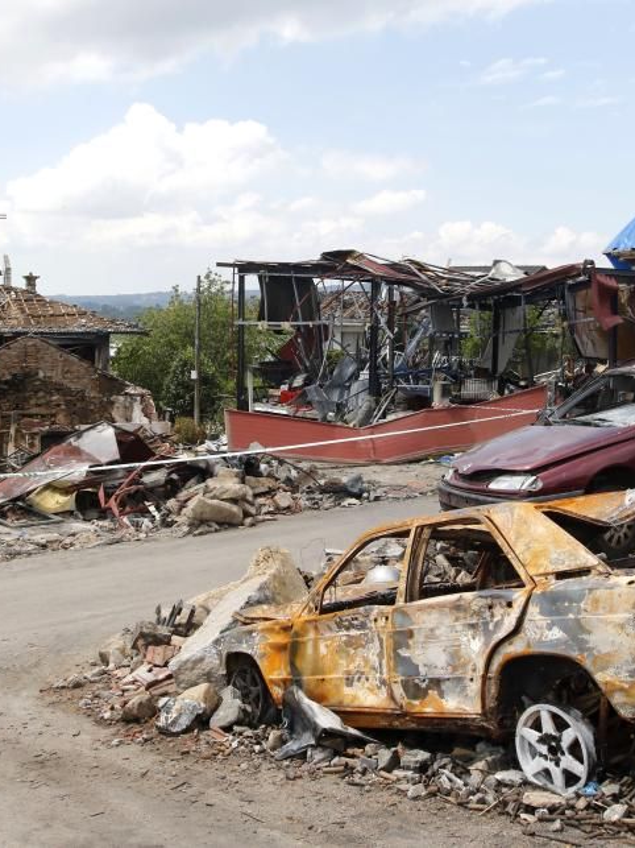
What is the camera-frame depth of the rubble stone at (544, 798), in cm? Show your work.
Edge pixels: (520, 798), (568, 802)
Actual size parallel to the image plane ≈ 22.7 cm
Size in pixels = √((568 − 520)² + (802 − 798)²) = 48 px
Focal length ≈ 1100 px
Depth = focal length × actual size ÷ size in pixels = 1100 × 22.7 ÷ 48 = 520.2 cm
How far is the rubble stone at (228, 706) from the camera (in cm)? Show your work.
Edge pixels: (233, 687), (215, 730)
Actual size parallel to the image plane ≈ 30.4 cm
Size in pixels = √((233 − 215)² + (730 − 687)²) = 47 px
Depth = focal length × actual size ÷ size in pixels = 1100 × 30.4 ÷ 47 = 711.5 cm
